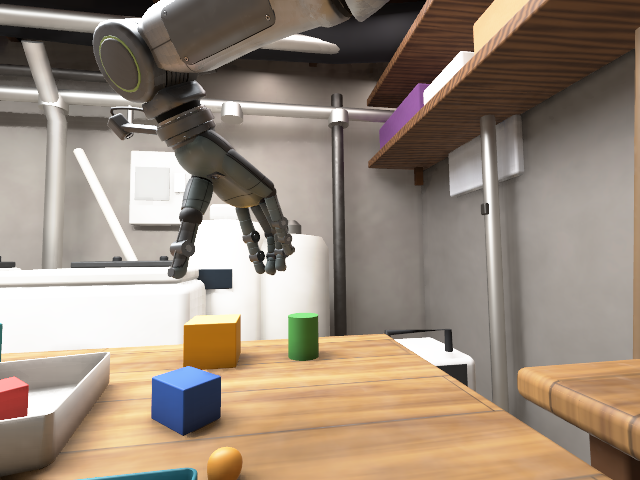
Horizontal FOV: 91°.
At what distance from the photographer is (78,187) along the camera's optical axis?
222.6 cm

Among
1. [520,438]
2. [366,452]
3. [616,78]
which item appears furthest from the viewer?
[616,78]

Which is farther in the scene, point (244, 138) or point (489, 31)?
point (244, 138)

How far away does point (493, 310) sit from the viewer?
60.21 inches

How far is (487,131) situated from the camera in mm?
1578

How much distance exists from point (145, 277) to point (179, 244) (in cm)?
101.9

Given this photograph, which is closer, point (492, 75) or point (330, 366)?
point (330, 366)

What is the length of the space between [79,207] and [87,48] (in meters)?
1.162

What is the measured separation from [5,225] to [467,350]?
3.176 metres

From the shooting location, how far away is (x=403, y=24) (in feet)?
6.163

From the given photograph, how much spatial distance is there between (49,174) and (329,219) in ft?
6.091

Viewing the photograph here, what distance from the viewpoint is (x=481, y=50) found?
1.156 meters

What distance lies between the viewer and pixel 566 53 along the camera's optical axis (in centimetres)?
111.0

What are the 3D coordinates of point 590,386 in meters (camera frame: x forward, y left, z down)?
(0.512, -0.437, 0.237)

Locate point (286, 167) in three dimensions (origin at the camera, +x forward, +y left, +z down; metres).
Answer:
(2.466, 0.261, -0.565)

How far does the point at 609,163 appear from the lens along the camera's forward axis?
1.174 metres

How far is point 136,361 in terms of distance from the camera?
606mm

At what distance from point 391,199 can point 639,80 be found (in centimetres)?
175.9

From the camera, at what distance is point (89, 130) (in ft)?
7.417

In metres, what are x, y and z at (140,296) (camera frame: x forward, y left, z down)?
(1.204, 0.683, 0.215)

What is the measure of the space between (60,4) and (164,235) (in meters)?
1.437

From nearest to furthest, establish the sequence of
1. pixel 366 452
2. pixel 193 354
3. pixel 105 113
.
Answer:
pixel 366 452, pixel 193 354, pixel 105 113

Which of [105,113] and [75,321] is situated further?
[105,113]
